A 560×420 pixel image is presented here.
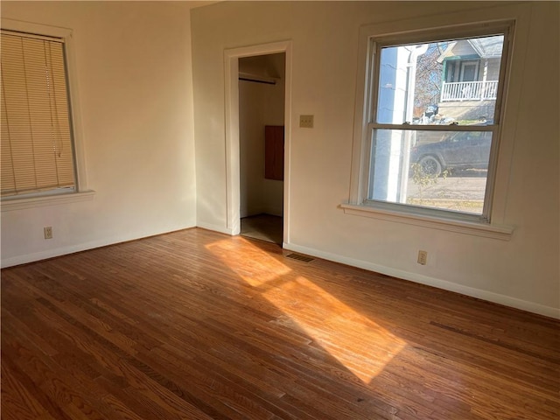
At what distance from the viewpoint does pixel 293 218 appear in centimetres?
411

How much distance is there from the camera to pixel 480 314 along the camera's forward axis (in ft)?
9.30

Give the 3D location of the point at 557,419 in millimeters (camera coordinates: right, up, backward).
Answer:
(1282, -967, -1843)

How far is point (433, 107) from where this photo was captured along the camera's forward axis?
312cm

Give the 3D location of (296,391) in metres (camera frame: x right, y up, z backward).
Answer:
(0.08, -0.91, -2.00)

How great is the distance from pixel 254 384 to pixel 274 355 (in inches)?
11.0

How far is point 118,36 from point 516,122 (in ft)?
12.0

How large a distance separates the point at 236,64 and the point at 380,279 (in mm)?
2752

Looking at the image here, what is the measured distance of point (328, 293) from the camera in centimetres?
315

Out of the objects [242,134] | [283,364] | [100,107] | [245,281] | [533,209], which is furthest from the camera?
[242,134]

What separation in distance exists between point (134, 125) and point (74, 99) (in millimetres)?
635

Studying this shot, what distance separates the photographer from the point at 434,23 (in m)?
2.96

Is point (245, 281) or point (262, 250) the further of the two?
point (262, 250)

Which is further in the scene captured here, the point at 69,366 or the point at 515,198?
the point at 515,198

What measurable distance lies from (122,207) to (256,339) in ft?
8.42

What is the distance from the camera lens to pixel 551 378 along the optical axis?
214 centimetres

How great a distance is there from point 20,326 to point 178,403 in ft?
4.53

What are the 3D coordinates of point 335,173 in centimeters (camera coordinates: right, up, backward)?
(51, 34, -369)

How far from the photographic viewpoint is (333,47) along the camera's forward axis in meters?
3.49

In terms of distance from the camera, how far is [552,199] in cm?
269

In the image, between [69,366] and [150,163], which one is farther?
[150,163]

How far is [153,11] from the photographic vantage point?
13.8ft

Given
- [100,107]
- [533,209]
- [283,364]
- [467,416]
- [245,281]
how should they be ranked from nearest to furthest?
[467,416] < [283,364] < [533,209] < [245,281] < [100,107]
